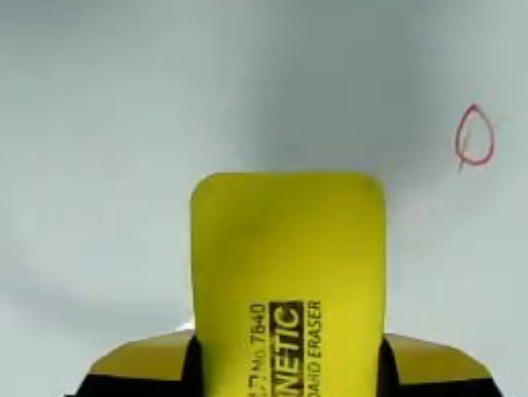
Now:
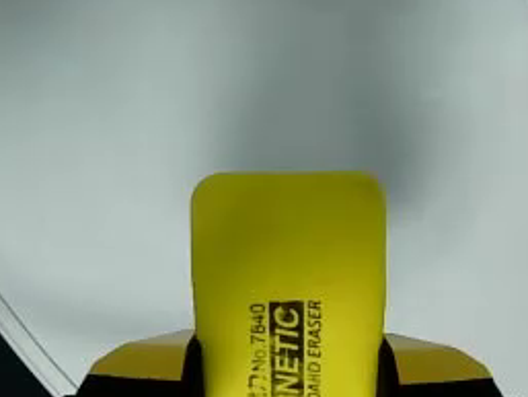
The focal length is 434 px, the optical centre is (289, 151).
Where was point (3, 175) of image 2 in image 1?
out of view
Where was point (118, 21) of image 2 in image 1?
[10, 121]
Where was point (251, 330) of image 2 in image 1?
moved
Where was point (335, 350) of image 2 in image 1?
moved
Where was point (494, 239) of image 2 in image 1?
hidden
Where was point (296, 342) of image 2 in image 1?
moved
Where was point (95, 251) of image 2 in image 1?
out of view
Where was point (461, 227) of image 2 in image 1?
hidden
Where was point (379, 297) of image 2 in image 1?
moved
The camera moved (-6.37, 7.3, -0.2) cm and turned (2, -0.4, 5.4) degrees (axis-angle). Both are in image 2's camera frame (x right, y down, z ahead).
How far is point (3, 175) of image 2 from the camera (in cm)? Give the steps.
Match in image 1: out of view, so can't triangulate
Depth ≈ 19.7 cm
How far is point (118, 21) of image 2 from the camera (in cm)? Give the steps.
Match in image 1: (10, 121)
Lens distortion: too large to triangulate
Depth ≈ 20.7 cm
